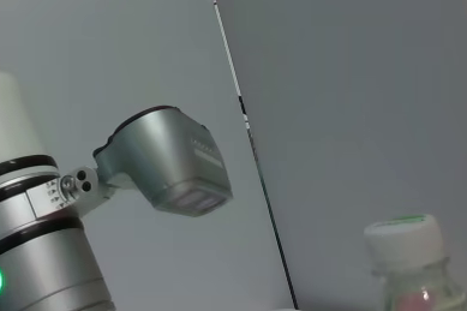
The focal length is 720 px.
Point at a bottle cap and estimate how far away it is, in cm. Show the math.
Location: (407, 243)
Edges: (368, 252), (440, 234)
Size in the image = √((440 − 368)² + (252 − 234)²) = 74 px
Real size ≈ 3.1 cm
Depth = focal length × real size / size in the image = 720 × 3.1 / 74 = 30.2 cm
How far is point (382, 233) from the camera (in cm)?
31.3
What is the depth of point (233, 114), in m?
0.949
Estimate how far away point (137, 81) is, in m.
0.906
